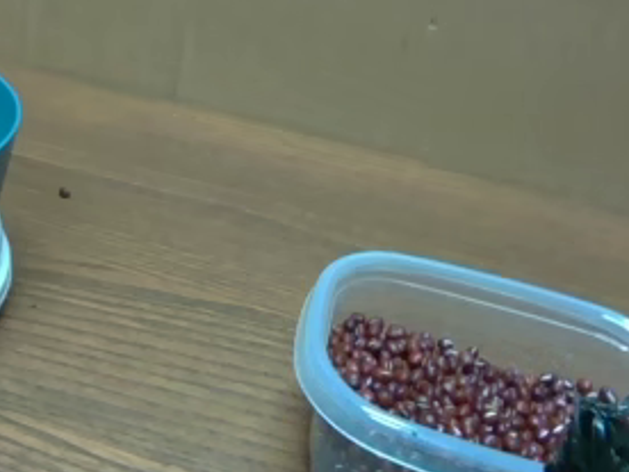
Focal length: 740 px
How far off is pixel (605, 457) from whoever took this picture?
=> ~94 mm.
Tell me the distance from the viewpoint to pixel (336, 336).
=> ~330 mm.
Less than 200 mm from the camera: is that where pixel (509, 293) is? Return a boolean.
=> False
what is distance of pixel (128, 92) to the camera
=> ~621 mm.
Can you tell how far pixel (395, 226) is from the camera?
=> ~526 mm.
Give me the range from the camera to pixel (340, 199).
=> ~541 mm.
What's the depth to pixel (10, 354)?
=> ~337 mm.
